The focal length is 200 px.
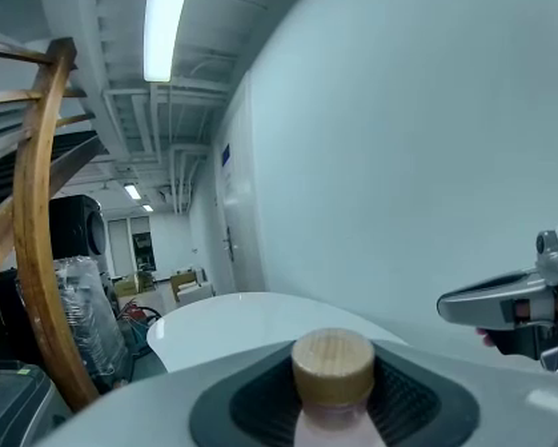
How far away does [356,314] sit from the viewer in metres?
0.562

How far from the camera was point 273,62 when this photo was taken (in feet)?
3.009

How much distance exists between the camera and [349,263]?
1.897ft

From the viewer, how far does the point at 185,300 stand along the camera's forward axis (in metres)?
3.460

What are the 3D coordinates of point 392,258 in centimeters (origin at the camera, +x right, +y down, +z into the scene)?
(27.8, 8.5, 44.3)

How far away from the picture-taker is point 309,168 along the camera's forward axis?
71.8 cm

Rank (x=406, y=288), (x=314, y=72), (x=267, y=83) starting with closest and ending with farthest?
(x=406, y=288) < (x=314, y=72) < (x=267, y=83)

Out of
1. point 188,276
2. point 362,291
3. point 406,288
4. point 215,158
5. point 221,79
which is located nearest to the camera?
point 406,288

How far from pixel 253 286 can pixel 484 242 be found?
135.9 centimetres

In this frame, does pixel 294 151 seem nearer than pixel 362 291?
No

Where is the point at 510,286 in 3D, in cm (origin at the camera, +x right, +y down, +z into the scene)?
(19.4, 5.2, 9.7)

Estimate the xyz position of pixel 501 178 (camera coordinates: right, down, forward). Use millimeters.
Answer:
(376, -92, 217)

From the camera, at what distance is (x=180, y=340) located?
57.9 centimetres

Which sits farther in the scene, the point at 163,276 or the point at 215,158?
the point at 163,276

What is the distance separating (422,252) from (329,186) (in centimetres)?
35.6

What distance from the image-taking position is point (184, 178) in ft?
10.757

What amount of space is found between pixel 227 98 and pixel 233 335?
5.908 feet

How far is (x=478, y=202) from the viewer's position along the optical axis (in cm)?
25.8

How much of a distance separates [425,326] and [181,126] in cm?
266.1

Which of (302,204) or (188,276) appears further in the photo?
(188,276)

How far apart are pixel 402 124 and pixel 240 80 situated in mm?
1391

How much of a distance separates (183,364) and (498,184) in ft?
2.626

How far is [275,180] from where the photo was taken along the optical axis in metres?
0.962
